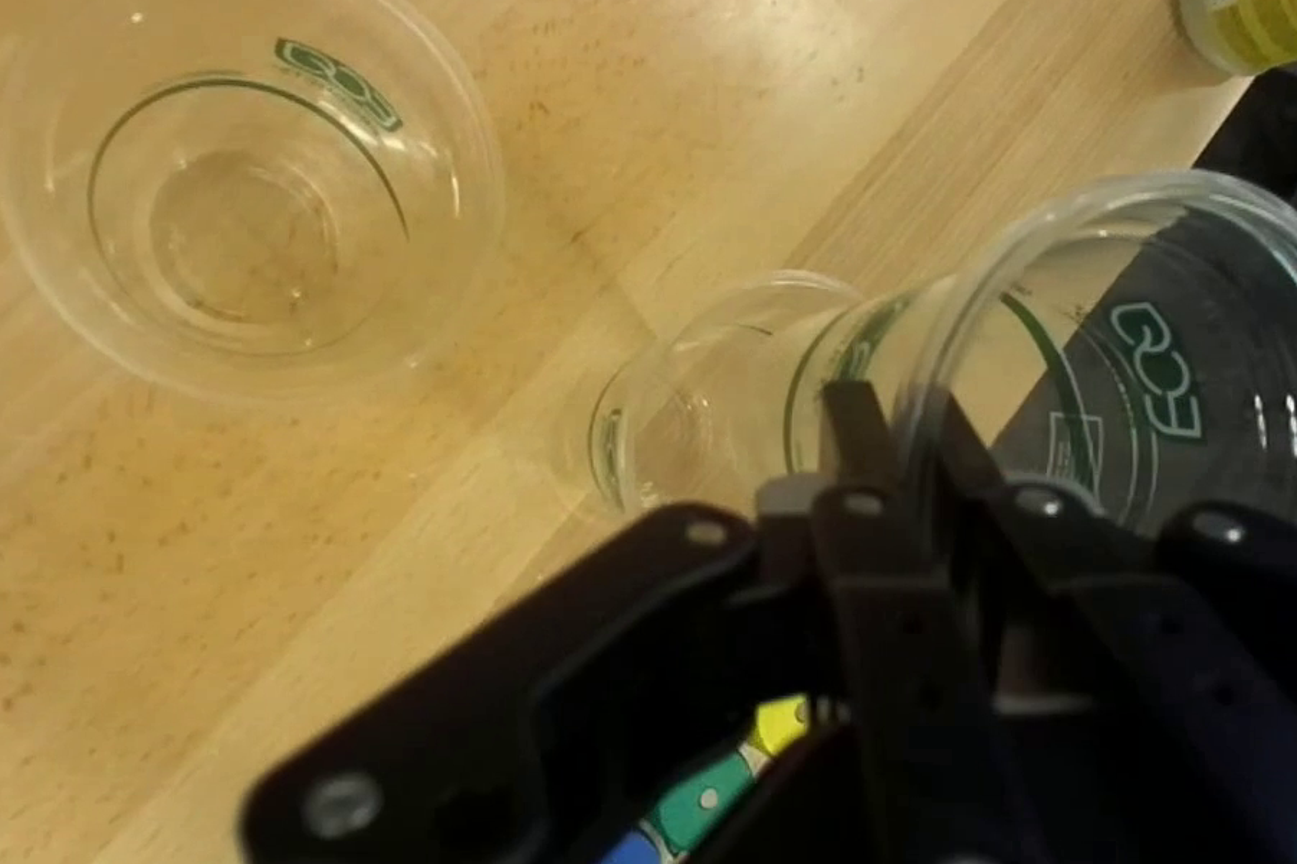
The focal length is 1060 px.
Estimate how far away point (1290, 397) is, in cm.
20.7
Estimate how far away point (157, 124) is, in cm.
29.9
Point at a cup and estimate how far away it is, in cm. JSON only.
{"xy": [248, 158], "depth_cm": 31.0}
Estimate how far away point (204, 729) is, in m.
0.311
